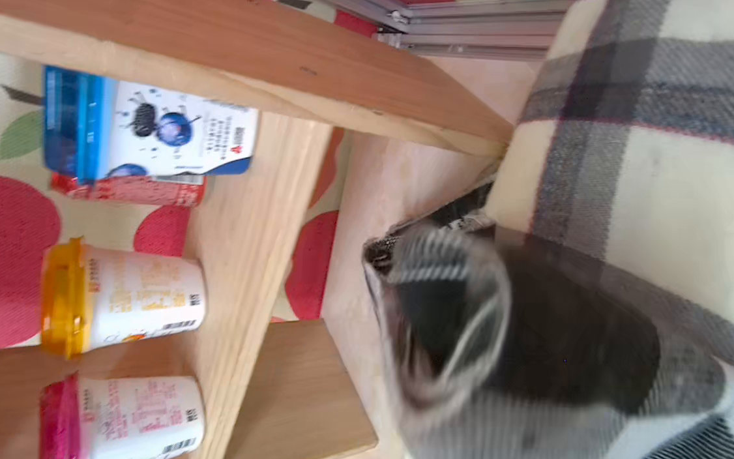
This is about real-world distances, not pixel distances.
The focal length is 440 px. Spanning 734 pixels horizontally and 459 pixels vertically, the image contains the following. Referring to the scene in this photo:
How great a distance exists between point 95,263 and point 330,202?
13.30 inches

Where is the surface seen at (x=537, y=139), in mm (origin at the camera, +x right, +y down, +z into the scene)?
(112, -54, 279)

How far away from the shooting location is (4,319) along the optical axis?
492mm

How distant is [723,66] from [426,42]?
0.354 meters

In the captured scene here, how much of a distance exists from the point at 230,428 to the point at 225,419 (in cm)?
1.1

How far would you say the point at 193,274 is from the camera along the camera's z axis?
15.52 inches

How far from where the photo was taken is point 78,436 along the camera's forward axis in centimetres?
34.5

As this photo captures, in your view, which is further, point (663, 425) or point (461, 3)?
point (461, 3)

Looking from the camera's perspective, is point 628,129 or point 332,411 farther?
point 332,411

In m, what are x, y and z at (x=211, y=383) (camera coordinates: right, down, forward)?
(-0.133, 0.124, 0.386)

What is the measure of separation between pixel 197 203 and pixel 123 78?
22.0 cm

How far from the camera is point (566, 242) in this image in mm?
244

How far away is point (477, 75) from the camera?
0.431 meters

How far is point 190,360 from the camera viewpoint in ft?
1.388

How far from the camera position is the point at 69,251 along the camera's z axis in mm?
350

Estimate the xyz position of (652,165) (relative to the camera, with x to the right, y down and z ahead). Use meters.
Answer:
(0.144, -0.030, 0.211)

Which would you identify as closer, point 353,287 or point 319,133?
point 319,133

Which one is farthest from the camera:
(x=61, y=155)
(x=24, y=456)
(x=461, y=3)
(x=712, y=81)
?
(x=461, y=3)

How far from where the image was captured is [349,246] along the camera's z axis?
61.2cm

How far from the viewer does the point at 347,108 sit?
0.233m

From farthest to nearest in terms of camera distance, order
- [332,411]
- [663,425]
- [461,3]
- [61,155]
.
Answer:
1. [332,411]
2. [461,3]
3. [61,155]
4. [663,425]

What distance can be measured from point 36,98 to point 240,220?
264mm

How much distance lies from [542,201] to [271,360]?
429 millimetres
